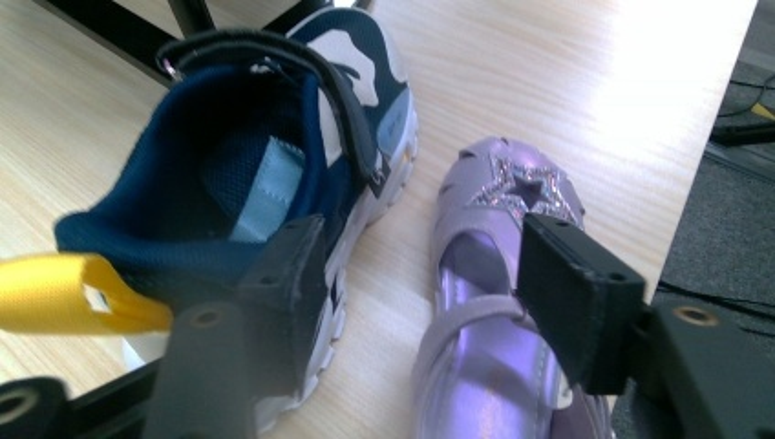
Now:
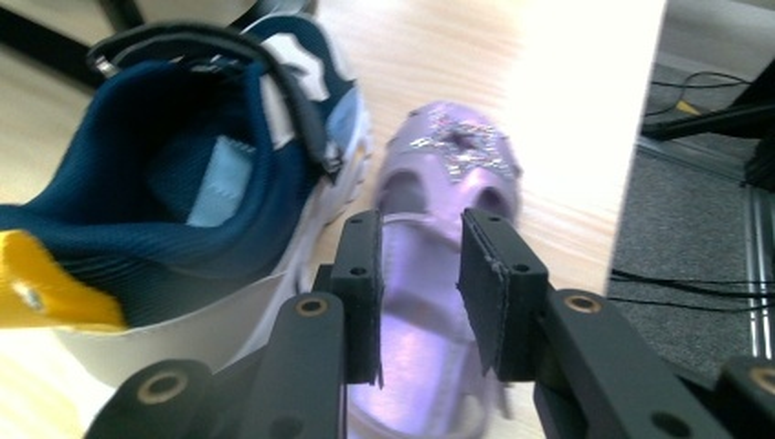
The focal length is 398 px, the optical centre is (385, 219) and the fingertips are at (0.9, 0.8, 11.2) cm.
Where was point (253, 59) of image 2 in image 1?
[311, 70]
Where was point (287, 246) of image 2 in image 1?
[330, 255]
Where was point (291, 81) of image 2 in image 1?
[346, 94]
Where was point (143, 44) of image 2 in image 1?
[208, 49]
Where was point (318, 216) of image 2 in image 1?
[360, 220]
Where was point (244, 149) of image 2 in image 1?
[294, 151]
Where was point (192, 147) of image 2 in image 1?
[246, 146]
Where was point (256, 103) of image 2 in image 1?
[311, 112]
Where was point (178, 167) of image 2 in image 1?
[231, 166]
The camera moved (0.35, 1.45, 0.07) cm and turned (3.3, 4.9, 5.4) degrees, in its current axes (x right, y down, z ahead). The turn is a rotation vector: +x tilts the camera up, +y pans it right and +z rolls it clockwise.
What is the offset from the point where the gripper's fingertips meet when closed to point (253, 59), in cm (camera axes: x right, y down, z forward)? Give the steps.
Match in image 1: (311, 70)
Lens distortion: small
Without the rotation = (311, 70) rotated by (-3.3, -4.9, -5.4) degrees = (264, 102)
Shift in y = 102 - 59 = 43 px
Pixels from centre = 102 - 219 = -117 px
Depth = (focal length * move down - pixels from centre * move ahead) / shift = (398 * 1.45 - (-117) * 0.07) / 43 = (577.1 - (-8.19)) / 43 = 585.29 / 43 = 13.6 cm
Right of the camera = (x - centre x) * depth / focal length = (253 - 385) * 13.6 / 398 = -4.5 cm
Down from the camera = (y - centre y) * depth / focal length = (59 - 219) * 13.6 / 398 = -5.5 cm
Offset = (right, down, depth) - fingertips = (-4.5, -5.5, 13.6) - (0.9, 0.8, 11.2) = (-5.4, -6.3, 2.4) cm
Would closing now pinch that exact spot? no
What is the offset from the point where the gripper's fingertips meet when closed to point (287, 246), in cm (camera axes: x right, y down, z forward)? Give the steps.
Match in image 1: (330, 255)
Lens distortion: small
Without the rotation = (330, 255) rotated by (-3.3, -4.9, -5.4) degrees = (299, 286)
Shift in y = 286 - 246 = 40 px
Pixels from centre = 286 - 219 = 67 px
Depth = (focal length * move down - pixels from centre * move ahead) / shift = (398 * 1.45 - 67 * 0.07) / 40 = (577.1 - 4.69) / 40 = 572.41 / 40 = 14.3 cm
Right of the camera = (x - centre x) * depth / focal length = (287 - 385) * 14.3 / 398 = -3.5 cm
Down from the camera = (y - centre y) * depth / focal length = (246 - 219) * 14.3 / 398 = 1.0 cm
Offset = (right, down, depth) - fingertips = (-3.5, 1.0, 14.3) - (0.9, 0.8, 11.2) = (-4.4, 0.2, 3.1) cm
Would closing now pinch that exact spot? no
